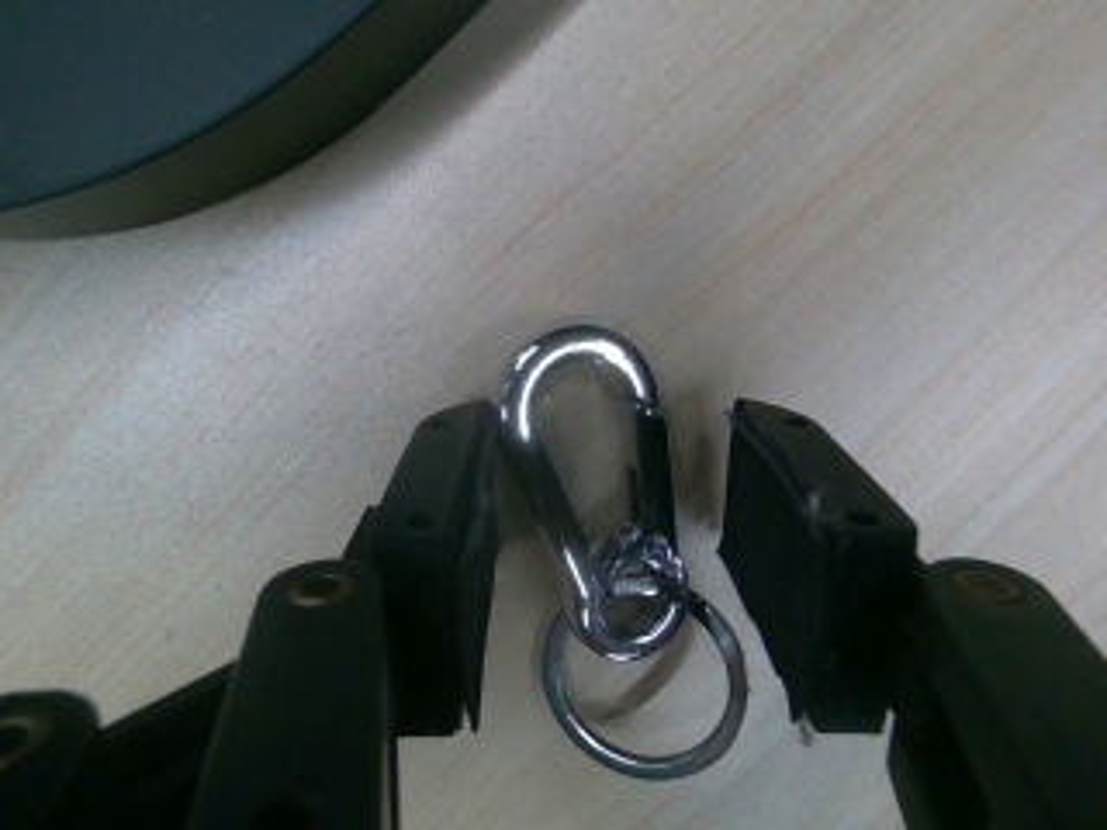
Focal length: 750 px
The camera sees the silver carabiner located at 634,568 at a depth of 9.3 cm.
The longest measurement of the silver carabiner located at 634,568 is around 4.4 cm.
